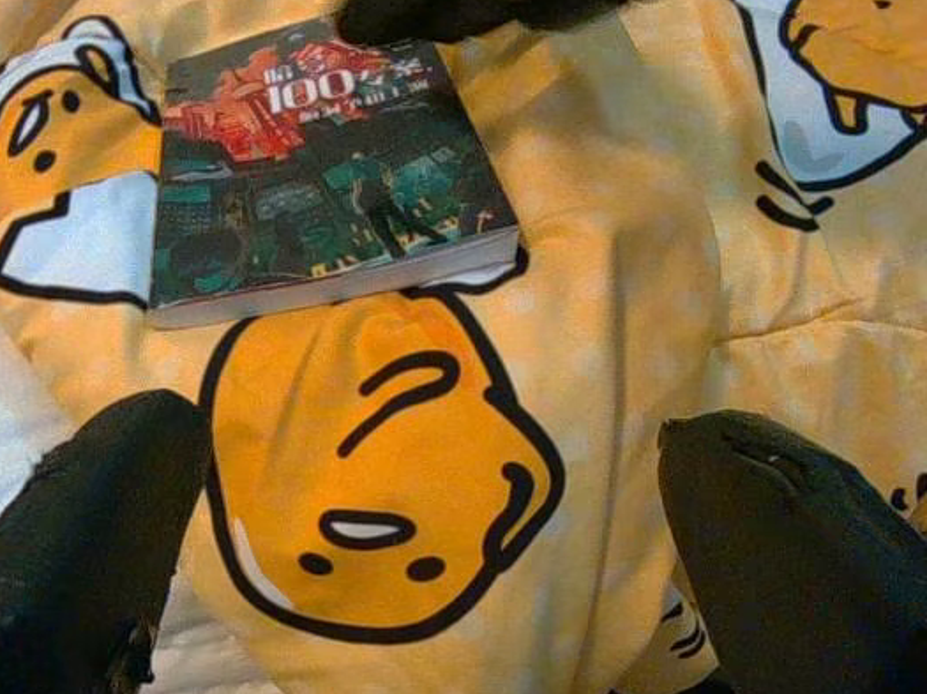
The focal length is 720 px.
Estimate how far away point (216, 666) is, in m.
0.294
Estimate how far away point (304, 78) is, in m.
0.348
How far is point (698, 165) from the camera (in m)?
0.332
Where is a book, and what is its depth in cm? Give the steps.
Position in the image: (329, 177)
Edge pixels: (160, 191), (474, 131)
Apparent size = √((474 - 160)² + (191 - 131)²) = 320 px
Actual size ≈ 13.6 cm
Distance = focal length × actual size / apparent size = 720 × 13.6 / 320 = 30.6 cm
